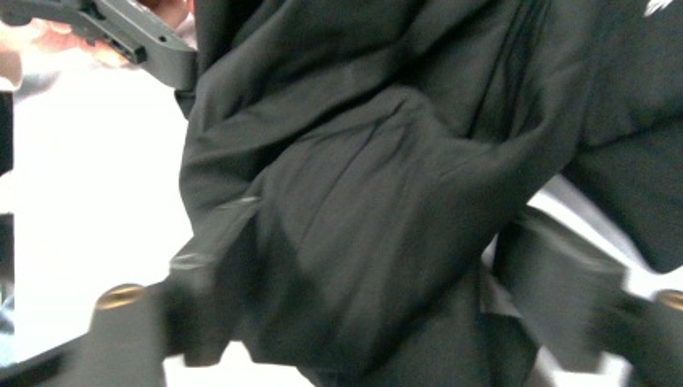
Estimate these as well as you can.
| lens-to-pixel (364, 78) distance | 10.1cm |
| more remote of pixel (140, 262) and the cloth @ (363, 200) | pixel (140, 262) |
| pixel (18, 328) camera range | 15.6cm |
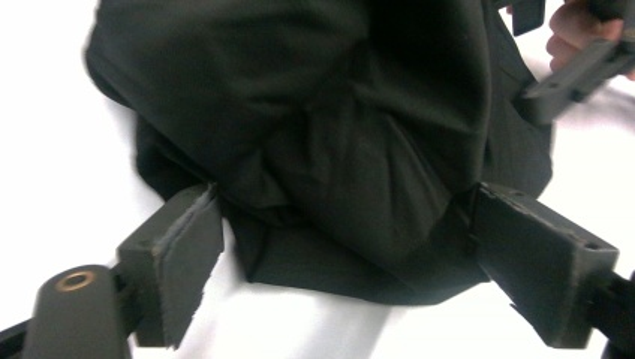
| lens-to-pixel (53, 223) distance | 10.5cm |
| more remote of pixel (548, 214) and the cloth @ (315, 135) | the cloth @ (315, 135) |
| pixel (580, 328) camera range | 6.4cm |
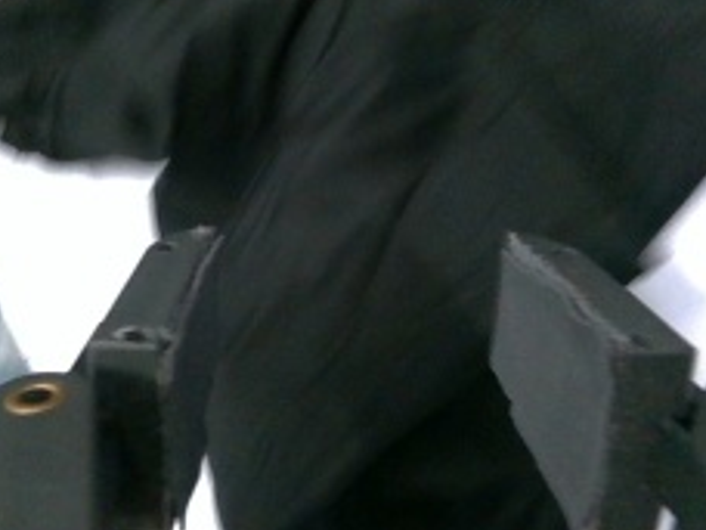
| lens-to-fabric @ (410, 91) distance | 20.5cm |
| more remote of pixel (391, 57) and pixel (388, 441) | pixel (391, 57) |
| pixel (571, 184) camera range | 18.1cm |
